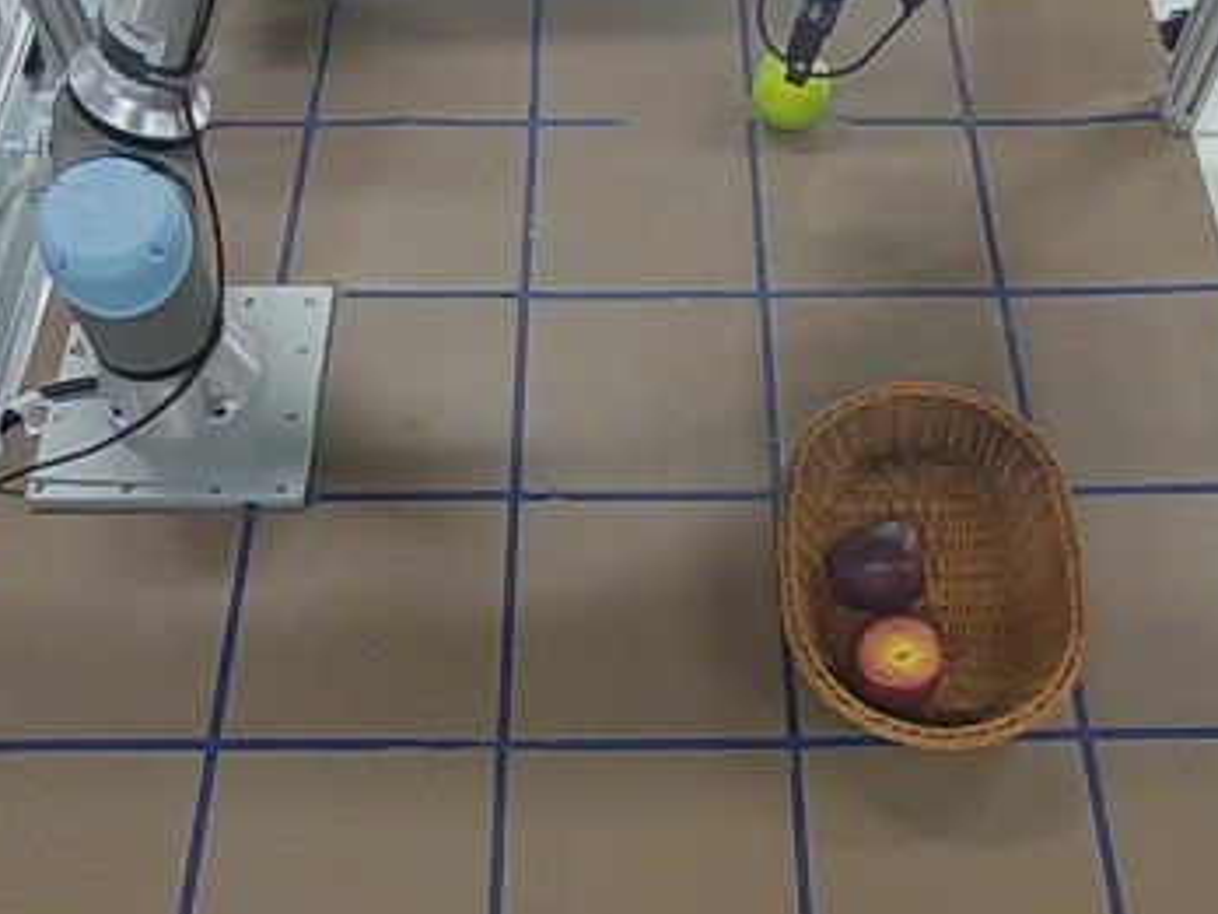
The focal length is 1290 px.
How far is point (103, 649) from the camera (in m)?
1.10
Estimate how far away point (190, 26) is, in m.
1.02
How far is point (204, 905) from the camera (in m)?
1.00
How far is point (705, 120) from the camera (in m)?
1.42
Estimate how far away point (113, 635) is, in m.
1.11
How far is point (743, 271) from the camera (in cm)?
131.2
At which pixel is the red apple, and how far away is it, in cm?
(901, 660), 100.9 cm
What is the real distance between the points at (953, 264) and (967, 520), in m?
0.32
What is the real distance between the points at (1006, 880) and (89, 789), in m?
0.73
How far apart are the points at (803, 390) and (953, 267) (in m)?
0.22
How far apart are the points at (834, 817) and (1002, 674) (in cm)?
18.9
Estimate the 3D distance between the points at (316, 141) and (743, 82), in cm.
47.7
